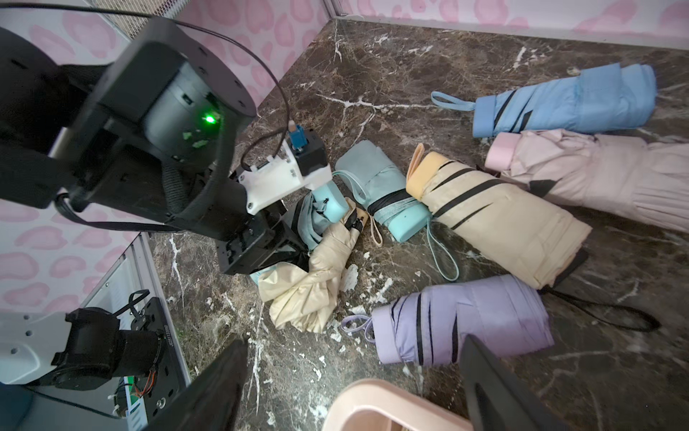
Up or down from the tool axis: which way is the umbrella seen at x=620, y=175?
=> Up
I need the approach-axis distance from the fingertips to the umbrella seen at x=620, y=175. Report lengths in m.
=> Around 0.143 m
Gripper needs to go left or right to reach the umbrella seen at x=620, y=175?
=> Right
